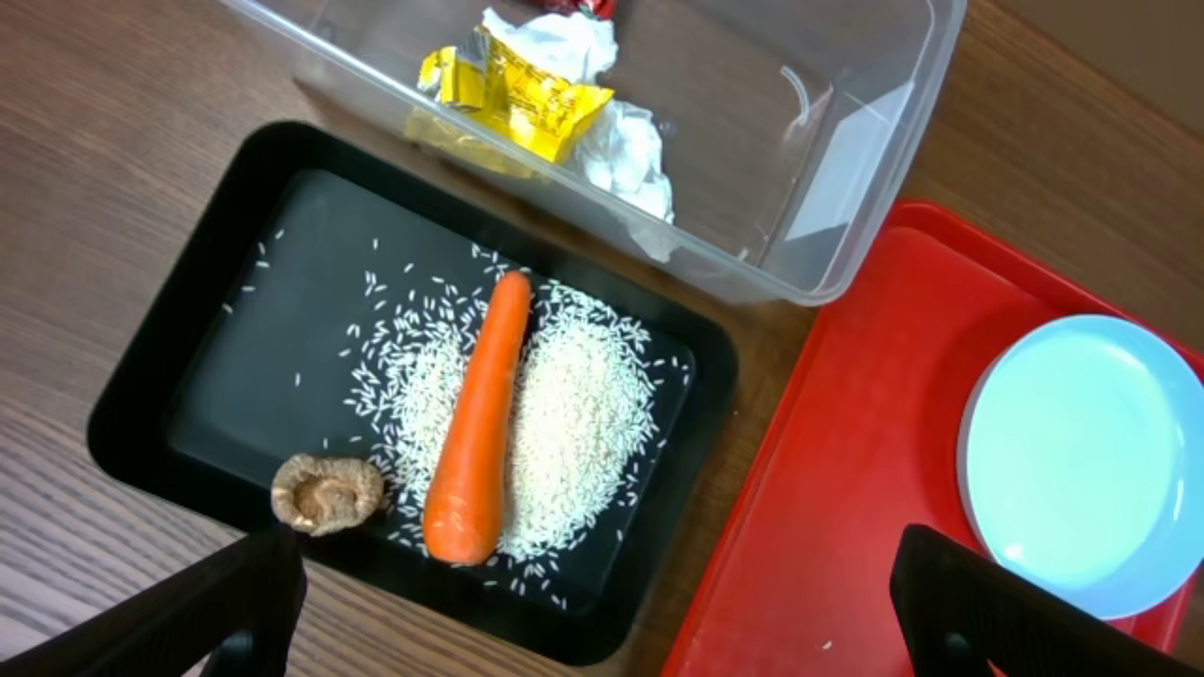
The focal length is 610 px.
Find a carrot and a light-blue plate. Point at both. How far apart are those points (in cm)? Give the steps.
Carrot: pixel (461, 519), depth ≈ 29.1 cm
Light-blue plate: pixel (1080, 454), depth ≈ 39.3 cm
Difference across the image ≈ 37.9 cm
Depth difference = 39.3 - 29.1 = 10.2 cm
Straight-line distance = √(difference across the image² + depth difference²) = √(37.9² + 10.2²) = 39.2 cm
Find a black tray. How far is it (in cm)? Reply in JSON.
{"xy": [207, 414], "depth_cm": 31.4}
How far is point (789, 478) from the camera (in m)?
0.362
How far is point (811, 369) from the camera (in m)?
0.369
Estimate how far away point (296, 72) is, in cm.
32.4
